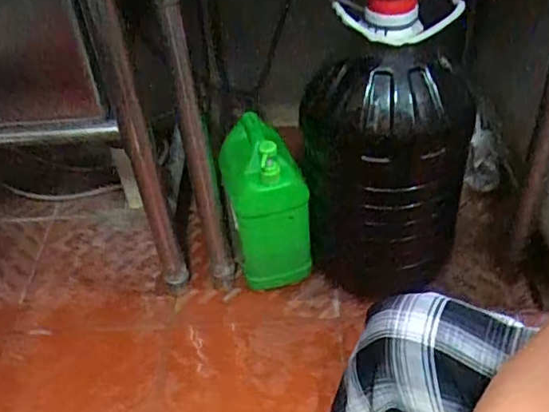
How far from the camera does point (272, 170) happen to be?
0.870 metres

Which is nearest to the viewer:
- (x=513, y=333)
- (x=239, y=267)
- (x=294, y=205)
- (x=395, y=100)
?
(x=513, y=333)

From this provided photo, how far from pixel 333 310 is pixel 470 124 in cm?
38.6

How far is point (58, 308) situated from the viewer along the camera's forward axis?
3.535ft

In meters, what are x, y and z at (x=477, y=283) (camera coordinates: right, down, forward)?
(0.354, 0.134, 1.011)

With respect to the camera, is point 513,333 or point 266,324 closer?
point 513,333

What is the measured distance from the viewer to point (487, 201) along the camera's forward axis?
1.086m

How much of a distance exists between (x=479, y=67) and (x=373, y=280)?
457mm

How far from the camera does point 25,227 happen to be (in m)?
1.193

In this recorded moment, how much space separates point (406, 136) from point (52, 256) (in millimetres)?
733

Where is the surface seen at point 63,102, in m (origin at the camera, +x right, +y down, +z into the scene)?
(-0.292, -0.143, 0.793)

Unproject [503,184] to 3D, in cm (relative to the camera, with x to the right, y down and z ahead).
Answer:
(41.4, -3.8, 104.6)

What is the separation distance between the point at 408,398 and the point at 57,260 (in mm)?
887

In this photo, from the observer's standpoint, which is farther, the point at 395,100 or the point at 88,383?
the point at 88,383

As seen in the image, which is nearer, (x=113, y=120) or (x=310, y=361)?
(x=113, y=120)

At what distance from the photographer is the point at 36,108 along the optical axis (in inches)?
32.34

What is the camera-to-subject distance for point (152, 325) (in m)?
1.040

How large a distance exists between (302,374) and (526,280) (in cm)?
41.8

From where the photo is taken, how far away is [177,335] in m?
1.015

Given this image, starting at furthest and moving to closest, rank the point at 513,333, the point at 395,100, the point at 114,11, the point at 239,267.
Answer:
the point at 239,267 > the point at 395,100 > the point at 114,11 > the point at 513,333

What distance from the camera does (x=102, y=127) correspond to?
0.790 metres

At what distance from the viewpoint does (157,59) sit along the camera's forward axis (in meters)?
0.708

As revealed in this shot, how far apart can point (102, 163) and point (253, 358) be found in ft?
1.701
